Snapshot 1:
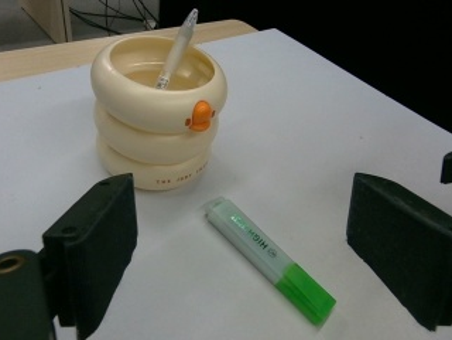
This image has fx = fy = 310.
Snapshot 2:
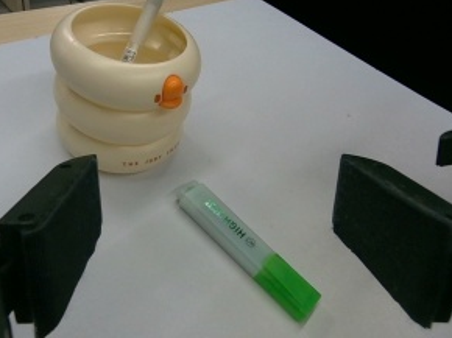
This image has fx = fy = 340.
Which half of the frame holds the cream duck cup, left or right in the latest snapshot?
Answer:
left
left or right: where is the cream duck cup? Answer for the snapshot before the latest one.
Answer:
left
